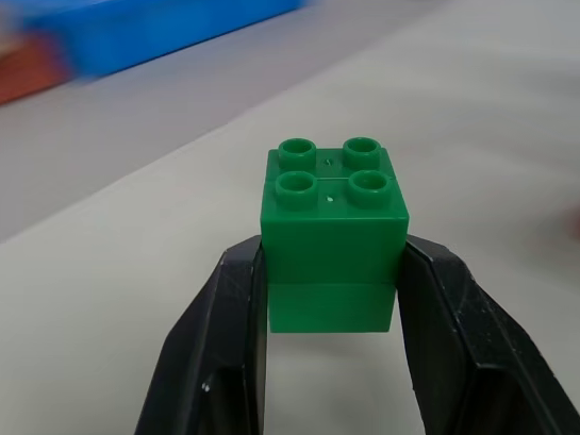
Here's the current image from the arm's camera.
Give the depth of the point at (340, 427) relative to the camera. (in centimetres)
Approximately 9.0 centimeters
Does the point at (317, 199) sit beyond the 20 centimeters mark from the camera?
No
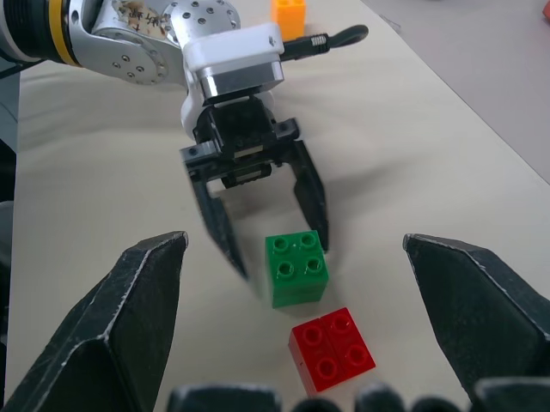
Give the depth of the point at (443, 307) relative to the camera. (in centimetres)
Approximately 8.4 centimeters
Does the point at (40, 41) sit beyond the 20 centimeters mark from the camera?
Yes
